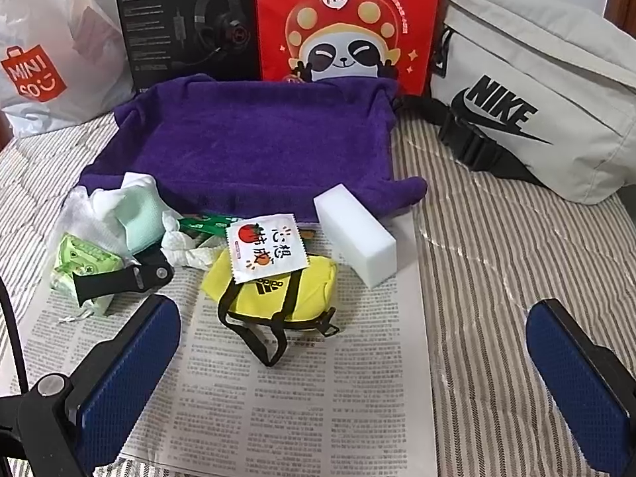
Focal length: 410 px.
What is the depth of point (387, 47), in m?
0.504
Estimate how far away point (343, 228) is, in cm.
32.9
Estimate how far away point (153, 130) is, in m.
0.500
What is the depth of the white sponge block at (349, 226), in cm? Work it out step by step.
Actual size ≈ 9.2 cm
Edge pixels: (320, 194), (392, 275)
Size in the image = √((392 − 320)² + (275 − 194)²) = 108 px
Distance from the camera = focal length × actual size / size in the image = 410 × 9.2 / 108 = 34.9 cm
